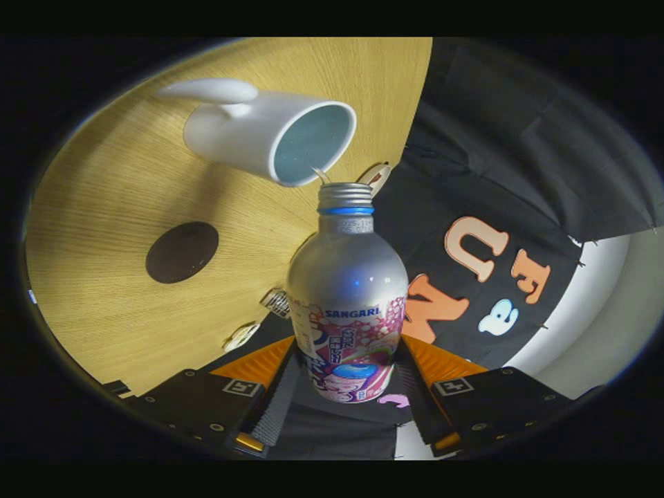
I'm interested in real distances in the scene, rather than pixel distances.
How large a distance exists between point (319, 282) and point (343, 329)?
1.17 inches

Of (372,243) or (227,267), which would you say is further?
(227,267)

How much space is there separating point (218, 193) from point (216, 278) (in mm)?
171

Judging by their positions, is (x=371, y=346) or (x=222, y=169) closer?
(x=371, y=346)

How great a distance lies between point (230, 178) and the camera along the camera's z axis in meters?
0.226

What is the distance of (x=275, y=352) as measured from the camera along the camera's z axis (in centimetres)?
11.8

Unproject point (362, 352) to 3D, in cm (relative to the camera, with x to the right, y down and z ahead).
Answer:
(1.6, 6.4, 10.7)

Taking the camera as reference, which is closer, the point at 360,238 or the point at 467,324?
the point at 360,238

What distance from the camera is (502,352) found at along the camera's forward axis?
74.4cm

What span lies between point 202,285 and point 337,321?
283 mm

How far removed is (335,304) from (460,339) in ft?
3.213

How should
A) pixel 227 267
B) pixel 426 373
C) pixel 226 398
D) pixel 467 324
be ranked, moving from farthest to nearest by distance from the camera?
pixel 467 324 → pixel 227 267 → pixel 426 373 → pixel 226 398

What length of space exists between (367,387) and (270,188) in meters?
0.302

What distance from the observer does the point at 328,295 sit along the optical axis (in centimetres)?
9.9

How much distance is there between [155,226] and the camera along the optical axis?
6.65 inches

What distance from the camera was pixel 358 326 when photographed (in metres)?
0.101

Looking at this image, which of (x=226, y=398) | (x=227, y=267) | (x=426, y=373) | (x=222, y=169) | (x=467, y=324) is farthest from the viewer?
(x=467, y=324)

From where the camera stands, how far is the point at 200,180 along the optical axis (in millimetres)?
188

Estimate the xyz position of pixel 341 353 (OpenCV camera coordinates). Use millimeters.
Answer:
(4, 65, 108)

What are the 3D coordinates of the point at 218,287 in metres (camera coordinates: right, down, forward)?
(-0.196, 0.074, 0.343)

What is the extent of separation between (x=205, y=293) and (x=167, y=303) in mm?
83

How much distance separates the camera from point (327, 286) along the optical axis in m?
0.099

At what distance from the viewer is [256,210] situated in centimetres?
31.3
